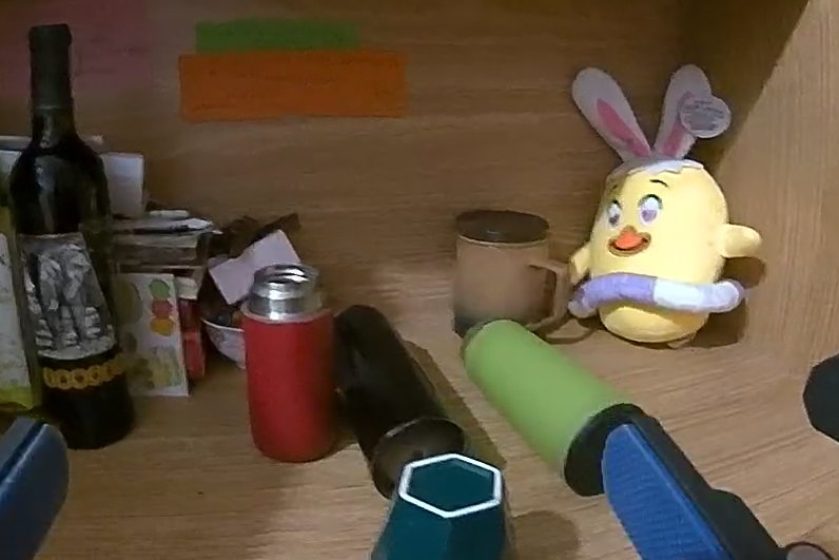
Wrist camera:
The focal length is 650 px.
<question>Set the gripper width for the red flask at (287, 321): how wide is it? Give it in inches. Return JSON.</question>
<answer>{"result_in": 2.2}</answer>
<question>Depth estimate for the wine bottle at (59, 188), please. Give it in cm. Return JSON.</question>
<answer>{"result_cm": 39.0}</answer>
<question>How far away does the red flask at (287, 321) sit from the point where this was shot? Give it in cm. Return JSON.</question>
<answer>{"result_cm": 39.5}</answer>
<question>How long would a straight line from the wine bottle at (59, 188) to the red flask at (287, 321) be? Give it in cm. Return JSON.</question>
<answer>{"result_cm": 17.0}</answer>
